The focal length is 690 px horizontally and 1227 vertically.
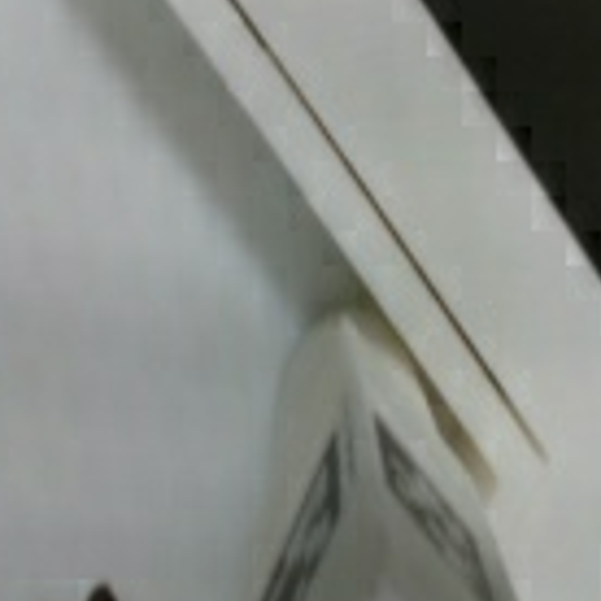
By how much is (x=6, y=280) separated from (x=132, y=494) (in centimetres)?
3.6

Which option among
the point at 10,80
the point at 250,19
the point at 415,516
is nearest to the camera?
the point at 415,516

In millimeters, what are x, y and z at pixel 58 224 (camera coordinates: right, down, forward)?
(-50, -9, 148)

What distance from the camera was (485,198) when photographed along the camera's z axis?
0.121 meters

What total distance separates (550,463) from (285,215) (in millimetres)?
61

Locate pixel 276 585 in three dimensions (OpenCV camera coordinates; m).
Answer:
(-0.003, 0.021, 0.091)

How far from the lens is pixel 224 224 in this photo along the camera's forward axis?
0.148 meters

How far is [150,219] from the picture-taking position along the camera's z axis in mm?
148

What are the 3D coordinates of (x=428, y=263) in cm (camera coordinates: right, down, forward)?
(2.3, -0.4, 12.2)

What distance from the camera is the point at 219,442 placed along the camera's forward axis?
154 mm

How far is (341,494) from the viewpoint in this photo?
0.285 feet

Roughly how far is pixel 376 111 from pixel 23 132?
0.243 ft

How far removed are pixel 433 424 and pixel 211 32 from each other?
0.186 feet

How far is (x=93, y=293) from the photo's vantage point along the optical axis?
0.492 feet

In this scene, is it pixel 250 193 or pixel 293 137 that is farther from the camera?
pixel 250 193

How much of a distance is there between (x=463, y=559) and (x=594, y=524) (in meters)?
0.050

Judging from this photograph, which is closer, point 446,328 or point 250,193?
point 446,328

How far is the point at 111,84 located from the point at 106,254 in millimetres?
20

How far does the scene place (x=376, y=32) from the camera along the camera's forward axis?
4.62 inches

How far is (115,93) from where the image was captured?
0.145 m

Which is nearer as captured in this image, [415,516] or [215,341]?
[415,516]

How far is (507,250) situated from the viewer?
122 millimetres

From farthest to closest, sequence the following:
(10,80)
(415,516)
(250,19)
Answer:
(10,80), (250,19), (415,516)
